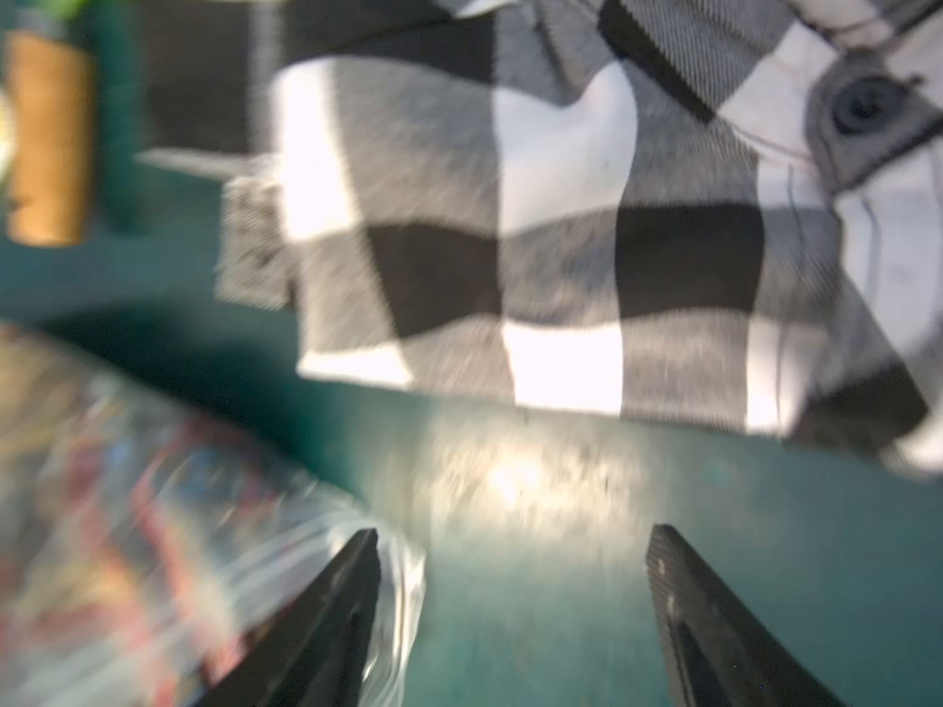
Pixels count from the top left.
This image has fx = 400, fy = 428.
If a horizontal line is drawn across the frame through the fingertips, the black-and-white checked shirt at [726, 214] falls above it.
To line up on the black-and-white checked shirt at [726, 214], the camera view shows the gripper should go up.
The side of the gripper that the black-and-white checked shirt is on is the right.
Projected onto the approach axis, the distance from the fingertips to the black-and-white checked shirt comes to 0.057m.
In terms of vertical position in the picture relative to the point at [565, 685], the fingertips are further up.
